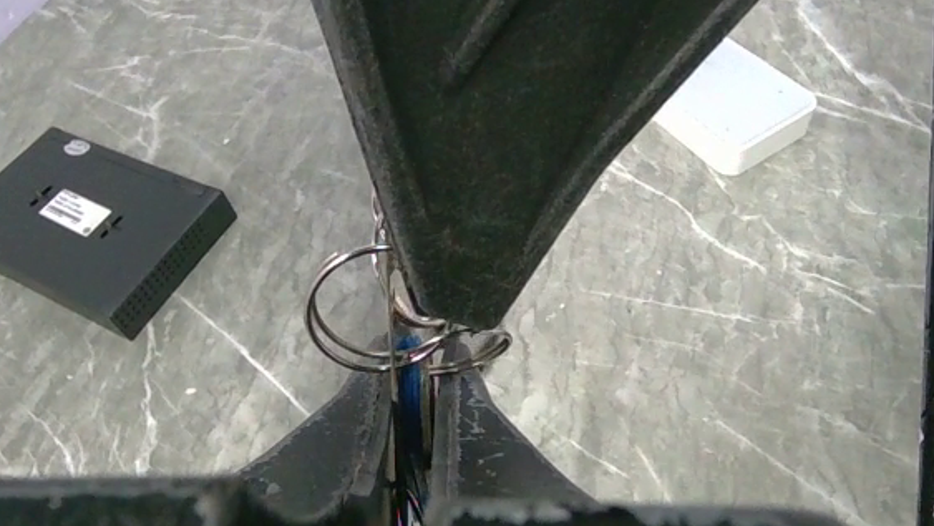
Input: Using the camera's axis convention (x right, y down, z forward), give the vector in centimeters that goes from the gripper's fingertips to the blue-headed key.
Output: (-0.1, 0.1, -3.7)
